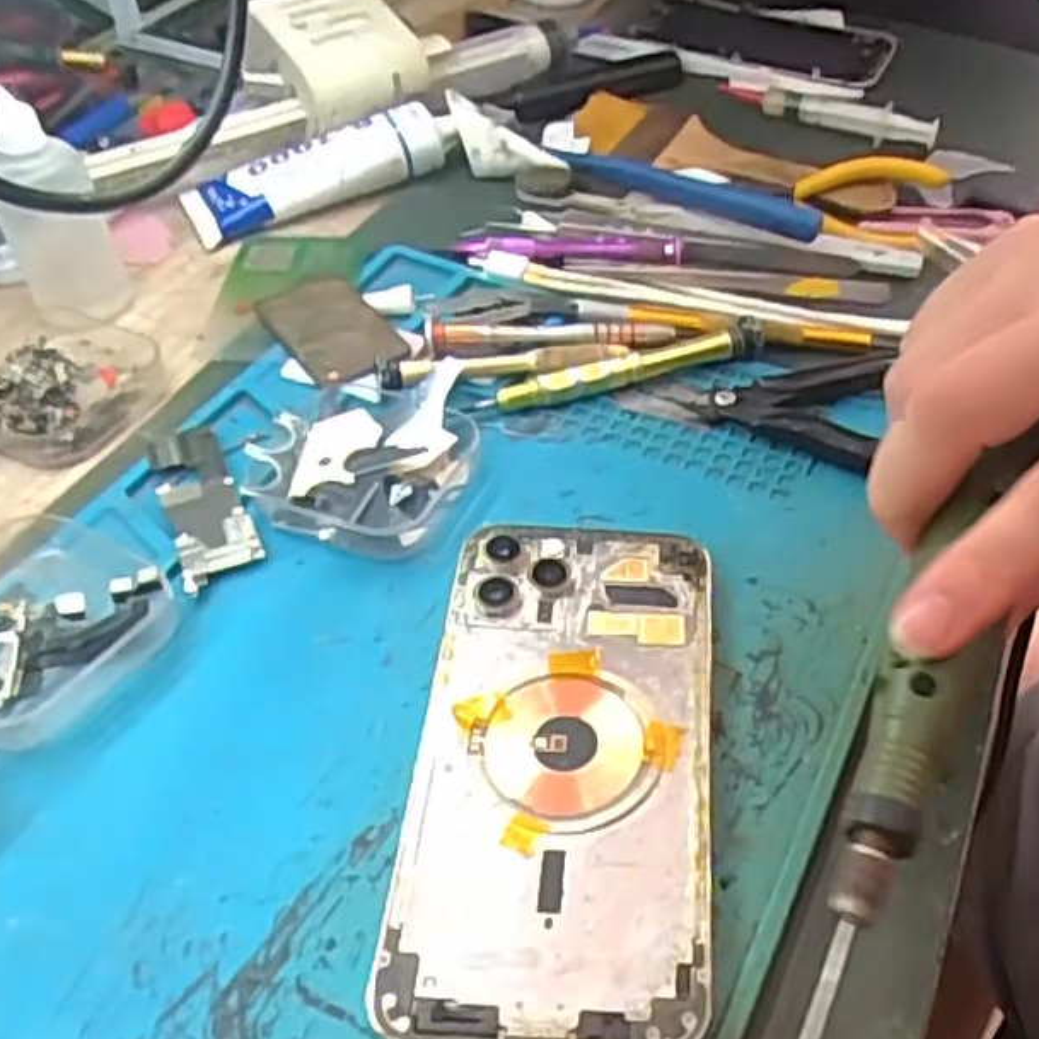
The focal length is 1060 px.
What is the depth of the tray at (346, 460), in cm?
35.7
